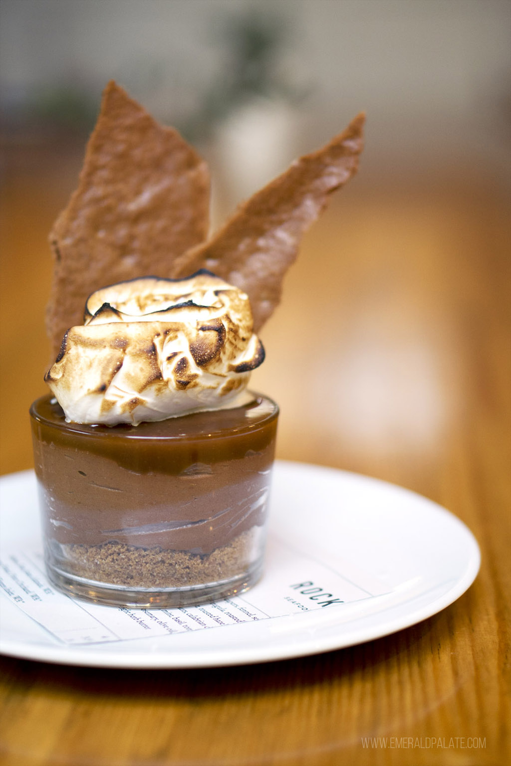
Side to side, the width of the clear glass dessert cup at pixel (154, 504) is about 0.072 m.
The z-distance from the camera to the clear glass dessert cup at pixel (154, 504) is 0.349 m.
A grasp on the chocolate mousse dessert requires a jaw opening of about 0.073 m.
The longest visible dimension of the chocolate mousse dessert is 0.151 m.
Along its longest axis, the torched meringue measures 0.066 m.
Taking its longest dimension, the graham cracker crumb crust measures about 0.061 m.
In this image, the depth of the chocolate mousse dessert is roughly 0.348 m.
